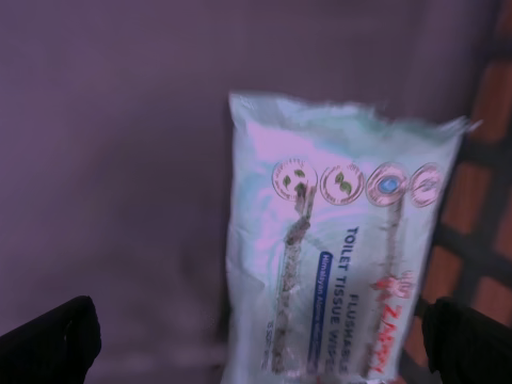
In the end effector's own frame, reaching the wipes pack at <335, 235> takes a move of 2.6 centimeters to the right, 0.5 centimeters up and 3.3 centimeters forward.
